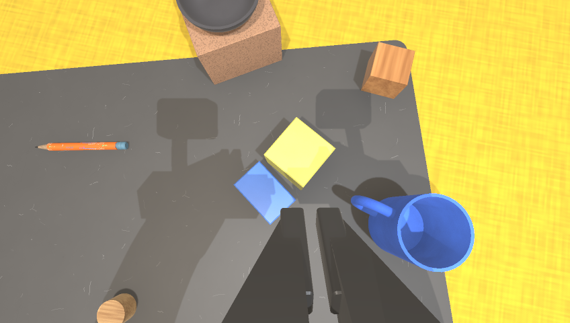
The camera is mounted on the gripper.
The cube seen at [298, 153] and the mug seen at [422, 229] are 17.8 cm apart.
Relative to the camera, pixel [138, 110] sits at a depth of 36.9 cm.
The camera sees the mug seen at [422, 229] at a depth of 33.7 cm.
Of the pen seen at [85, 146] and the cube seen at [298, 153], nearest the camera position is the cube.
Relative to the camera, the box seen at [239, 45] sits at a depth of 31.1 cm.
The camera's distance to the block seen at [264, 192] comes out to 32.6 cm.
